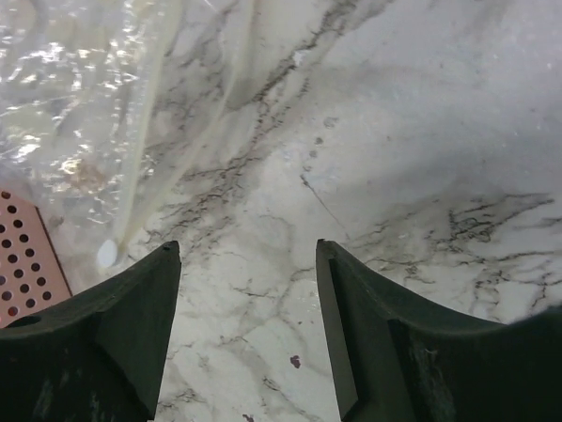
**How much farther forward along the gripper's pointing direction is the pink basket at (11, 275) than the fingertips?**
3.3 inches

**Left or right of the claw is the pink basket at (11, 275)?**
left

